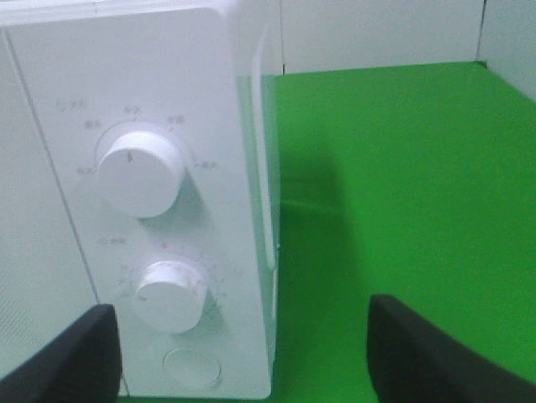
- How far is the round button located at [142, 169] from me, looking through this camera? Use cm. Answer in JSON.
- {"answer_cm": 20.5}
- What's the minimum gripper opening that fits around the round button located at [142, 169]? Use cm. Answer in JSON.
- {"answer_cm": 3.5}
